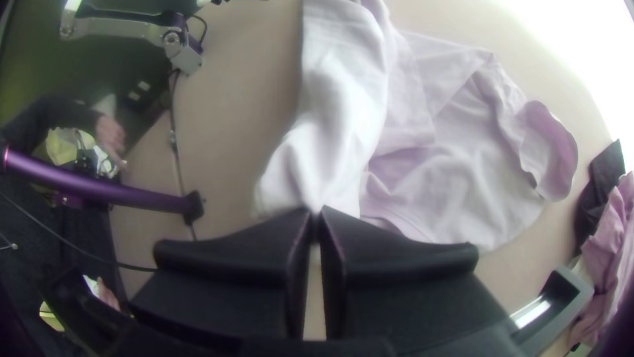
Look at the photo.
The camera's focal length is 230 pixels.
Measured from the camera, pixel (385,196) is 24.9 cm away.
From the lens, pixel (245,74) is about 37.7 cm away.
distance from pixel (248,34) to pixel (273,123) is roughly 23.5 cm
A straight line from pixel (162,231) to pixel (218,197) would be 17.5 cm long.
The actual distance between pixel (261,75) and pixel (385,196) is close to 27.4 cm.
Along the camera's viewing axis, pixel (162,231) is 34.9 cm out.
